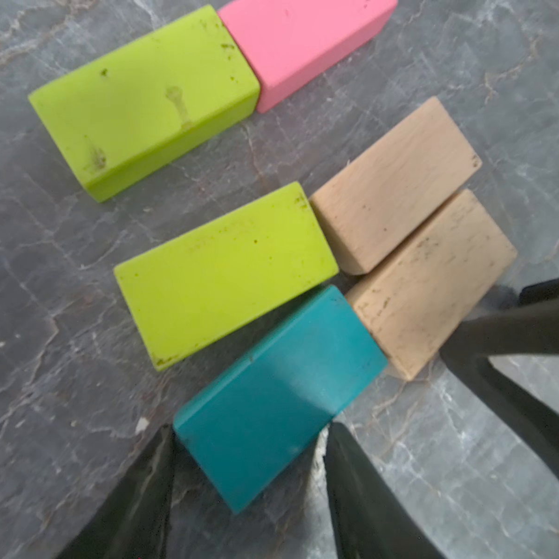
In the wrist camera view, aligning the jaws with the teal block at <255, 418> takes a move of 0.2 cm to the right and 1.6 cm up.
Straight-line range from the fingertips to the green block at <165, 92>: 10.3 cm.
The distance from the camera to the pink block at <296, 37> is 10.1 cm.
